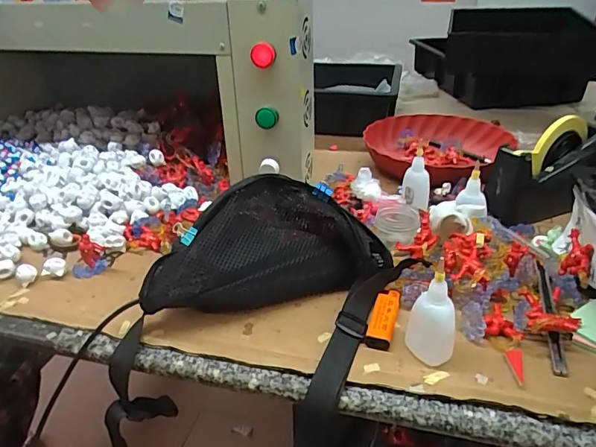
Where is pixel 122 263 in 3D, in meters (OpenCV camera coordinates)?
(-0.223, 0.051, 0.590)

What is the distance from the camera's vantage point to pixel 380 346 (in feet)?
1.417

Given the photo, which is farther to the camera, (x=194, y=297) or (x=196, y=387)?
(x=196, y=387)

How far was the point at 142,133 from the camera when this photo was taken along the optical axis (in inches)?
33.77

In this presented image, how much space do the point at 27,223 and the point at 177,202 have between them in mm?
214

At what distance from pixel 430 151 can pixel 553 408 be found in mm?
557

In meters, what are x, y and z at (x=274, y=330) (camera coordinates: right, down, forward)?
(-0.024, 0.107, 0.466)

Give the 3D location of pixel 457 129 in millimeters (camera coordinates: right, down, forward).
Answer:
(306, -181, 893)

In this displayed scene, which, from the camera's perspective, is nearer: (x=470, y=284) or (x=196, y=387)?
(x=470, y=284)

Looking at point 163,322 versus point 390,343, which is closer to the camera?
point 390,343

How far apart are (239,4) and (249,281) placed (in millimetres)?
380

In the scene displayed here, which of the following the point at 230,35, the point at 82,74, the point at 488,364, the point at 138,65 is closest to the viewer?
the point at 488,364

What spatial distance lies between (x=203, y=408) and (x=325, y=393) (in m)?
0.951

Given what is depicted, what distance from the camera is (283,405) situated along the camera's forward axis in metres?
1.233

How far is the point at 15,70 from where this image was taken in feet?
3.861

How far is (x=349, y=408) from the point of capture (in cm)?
40.1

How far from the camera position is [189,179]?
73.9 centimetres

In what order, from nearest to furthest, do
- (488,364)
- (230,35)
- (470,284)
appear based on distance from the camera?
(488,364)
(470,284)
(230,35)

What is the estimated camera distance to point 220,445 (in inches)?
47.39

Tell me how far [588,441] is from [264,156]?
0.491 meters

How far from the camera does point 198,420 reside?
122.9 centimetres

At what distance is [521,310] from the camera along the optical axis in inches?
17.57

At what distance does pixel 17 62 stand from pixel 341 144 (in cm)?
85.7
